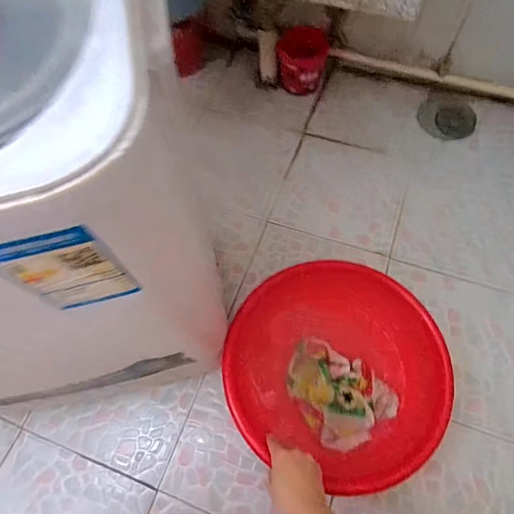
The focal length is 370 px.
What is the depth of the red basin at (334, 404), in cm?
68.0
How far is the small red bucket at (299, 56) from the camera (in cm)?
102.5
